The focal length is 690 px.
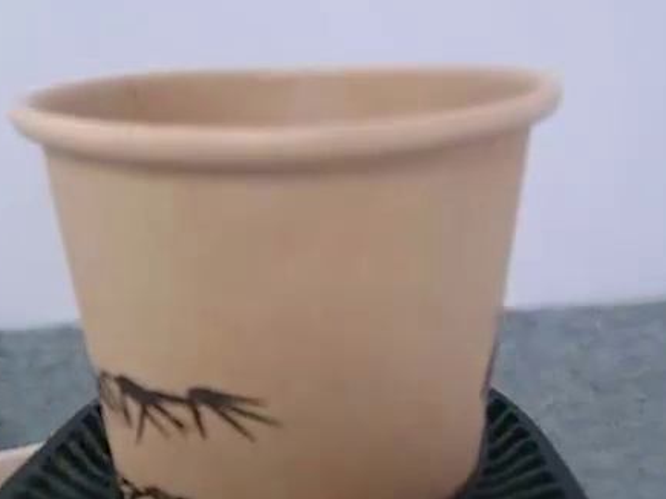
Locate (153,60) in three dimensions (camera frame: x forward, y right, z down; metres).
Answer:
(0.353, -0.093, -0.098)

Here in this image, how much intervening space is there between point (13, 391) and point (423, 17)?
0.303m

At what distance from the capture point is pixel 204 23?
1.144 feet

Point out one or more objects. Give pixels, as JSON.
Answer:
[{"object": "paper cup", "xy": [287, 334]}]

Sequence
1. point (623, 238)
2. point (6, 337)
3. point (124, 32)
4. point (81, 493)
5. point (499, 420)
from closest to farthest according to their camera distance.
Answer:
point (81, 493)
point (499, 420)
point (124, 32)
point (6, 337)
point (623, 238)

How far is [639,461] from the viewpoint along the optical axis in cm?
40.2

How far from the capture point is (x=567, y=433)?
0.411 m

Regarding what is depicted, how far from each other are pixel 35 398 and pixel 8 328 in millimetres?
65

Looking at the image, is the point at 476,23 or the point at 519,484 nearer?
the point at 519,484

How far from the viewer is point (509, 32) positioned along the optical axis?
38.8 cm

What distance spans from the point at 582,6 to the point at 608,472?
0.255 m

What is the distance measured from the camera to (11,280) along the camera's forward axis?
1.346 feet

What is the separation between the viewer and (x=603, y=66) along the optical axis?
413mm

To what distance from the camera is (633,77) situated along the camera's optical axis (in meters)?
0.421

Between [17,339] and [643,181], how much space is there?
41.1 cm

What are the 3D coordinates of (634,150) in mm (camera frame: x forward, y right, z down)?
(454, 190, -62)

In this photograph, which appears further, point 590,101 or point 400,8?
point 590,101

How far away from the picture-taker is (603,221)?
1.586 feet
